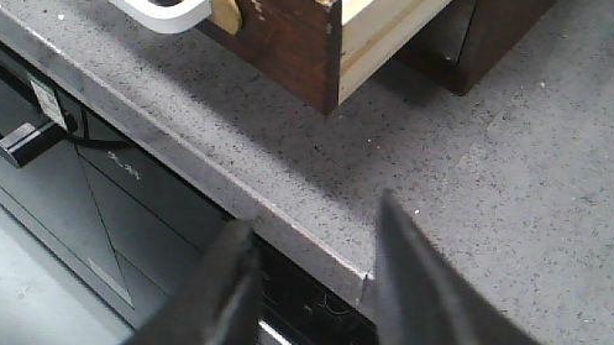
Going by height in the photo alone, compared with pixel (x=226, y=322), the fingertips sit higher.
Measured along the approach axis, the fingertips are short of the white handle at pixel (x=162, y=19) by 20.3 cm.
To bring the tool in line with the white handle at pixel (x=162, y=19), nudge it left.
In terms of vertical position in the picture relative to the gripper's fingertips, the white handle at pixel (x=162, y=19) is further up.
